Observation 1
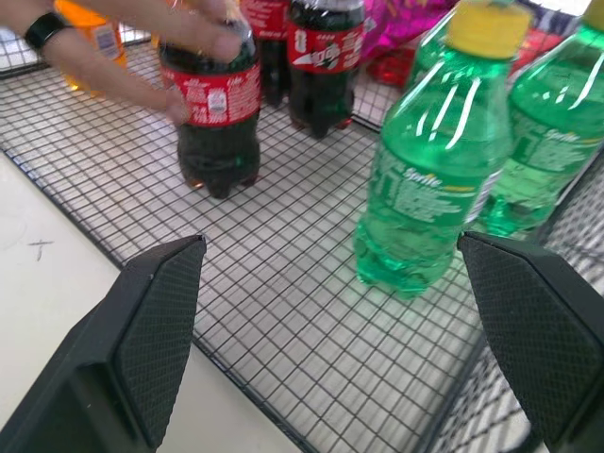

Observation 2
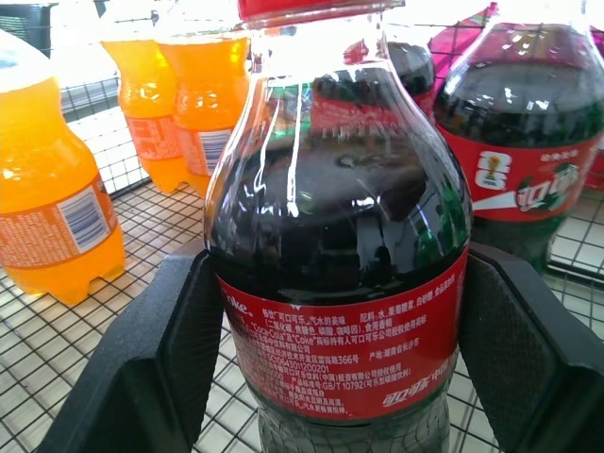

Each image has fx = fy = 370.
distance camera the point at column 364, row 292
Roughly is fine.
62 mm.

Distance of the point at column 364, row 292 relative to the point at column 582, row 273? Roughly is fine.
210 mm.

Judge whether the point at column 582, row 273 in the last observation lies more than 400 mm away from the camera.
No.

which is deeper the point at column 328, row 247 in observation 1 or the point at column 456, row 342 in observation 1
The point at column 328, row 247 in observation 1.

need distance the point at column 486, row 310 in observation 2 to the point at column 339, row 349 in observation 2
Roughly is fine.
32 mm.

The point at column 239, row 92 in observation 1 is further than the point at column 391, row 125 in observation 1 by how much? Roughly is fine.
59 mm.

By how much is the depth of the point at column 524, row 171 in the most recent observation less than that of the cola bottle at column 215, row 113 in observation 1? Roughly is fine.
101 mm.

